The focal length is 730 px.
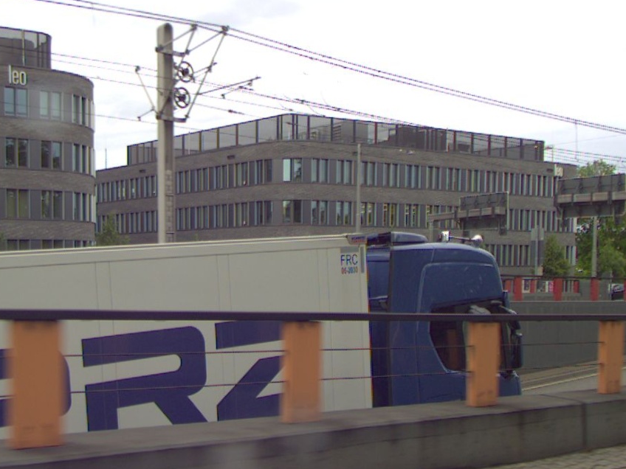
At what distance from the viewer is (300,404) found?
16.8 ft

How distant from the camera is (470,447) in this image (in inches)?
242

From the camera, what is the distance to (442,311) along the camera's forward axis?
29.4 feet

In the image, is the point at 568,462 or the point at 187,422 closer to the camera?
the point at 187,422

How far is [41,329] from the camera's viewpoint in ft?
17.5

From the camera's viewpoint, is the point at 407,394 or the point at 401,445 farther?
the point at 407,394

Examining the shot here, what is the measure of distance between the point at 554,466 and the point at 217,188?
6544cm

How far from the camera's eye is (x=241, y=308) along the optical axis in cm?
666

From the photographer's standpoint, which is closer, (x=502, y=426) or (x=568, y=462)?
(x=502, y=426)

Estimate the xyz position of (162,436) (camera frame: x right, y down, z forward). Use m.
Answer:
(-1.28, 1.66, 6.01)

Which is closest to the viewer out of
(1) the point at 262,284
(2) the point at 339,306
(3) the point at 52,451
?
(3) the point at 52,451

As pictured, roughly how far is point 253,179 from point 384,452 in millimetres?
63438

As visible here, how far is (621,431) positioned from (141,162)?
74640mm

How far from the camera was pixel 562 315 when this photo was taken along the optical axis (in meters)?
24.4

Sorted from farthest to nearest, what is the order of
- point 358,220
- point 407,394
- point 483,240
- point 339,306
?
point 358,220, point 483,240, point 407,394, point 339,306

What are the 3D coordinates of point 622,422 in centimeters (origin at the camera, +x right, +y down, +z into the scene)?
(298, 181, 773)

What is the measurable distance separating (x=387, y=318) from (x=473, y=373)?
1955 mm

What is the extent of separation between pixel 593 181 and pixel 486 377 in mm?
48130

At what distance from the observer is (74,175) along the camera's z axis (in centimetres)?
5540

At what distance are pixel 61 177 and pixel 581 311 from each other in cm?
4078

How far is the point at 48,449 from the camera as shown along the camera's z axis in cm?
383

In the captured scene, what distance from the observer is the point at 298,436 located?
512 centimetres

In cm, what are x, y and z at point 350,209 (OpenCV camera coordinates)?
(322, -223, 7036)
